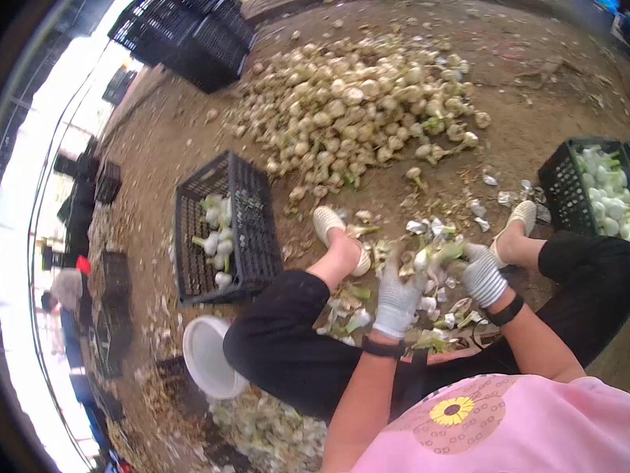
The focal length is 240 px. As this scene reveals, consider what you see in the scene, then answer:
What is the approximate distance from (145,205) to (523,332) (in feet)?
6.010

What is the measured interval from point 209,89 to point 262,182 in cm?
98.3

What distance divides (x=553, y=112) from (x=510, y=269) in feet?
2.168

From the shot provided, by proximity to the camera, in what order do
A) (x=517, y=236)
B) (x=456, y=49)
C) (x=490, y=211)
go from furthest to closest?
(x=456, y=49)
(x=490, y=211)
(x=517, y=236)

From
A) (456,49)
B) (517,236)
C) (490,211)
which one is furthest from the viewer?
(456,49)

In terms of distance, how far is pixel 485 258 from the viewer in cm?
29.6

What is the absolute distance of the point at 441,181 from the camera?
649mm

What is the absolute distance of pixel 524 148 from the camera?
20.93 inches

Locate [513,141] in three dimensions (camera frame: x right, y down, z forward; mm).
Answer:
(642, -327, 550)

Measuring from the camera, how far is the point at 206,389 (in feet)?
1.948

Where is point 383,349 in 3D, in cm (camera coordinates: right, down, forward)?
(10.0, 17.2, 32.7)

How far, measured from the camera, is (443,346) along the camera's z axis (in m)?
0.512

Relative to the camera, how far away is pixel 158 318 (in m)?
1.075

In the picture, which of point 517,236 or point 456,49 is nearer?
point 517,236

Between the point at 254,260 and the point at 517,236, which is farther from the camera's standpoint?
the point at 254,260

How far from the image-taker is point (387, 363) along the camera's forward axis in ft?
1.073

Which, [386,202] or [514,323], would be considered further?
[386,202]

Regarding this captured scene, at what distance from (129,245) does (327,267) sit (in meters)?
1.604

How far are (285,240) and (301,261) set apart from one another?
94 millimetres

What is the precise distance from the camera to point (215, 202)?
0.866 metres

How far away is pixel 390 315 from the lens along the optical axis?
1.072 ft

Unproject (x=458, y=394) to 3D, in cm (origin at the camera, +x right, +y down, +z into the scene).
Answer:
(18.6, 21.5, 23.2)

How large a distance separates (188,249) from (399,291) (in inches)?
27.96
